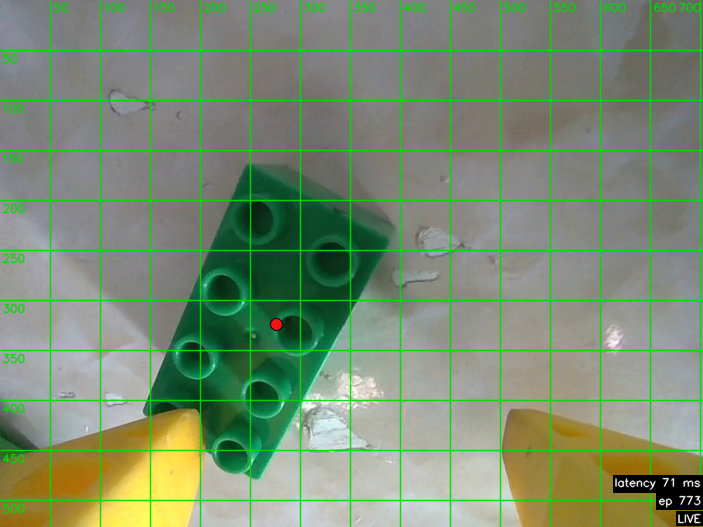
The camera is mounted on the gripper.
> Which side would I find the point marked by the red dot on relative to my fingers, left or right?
Left
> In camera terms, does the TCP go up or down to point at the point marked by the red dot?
Up
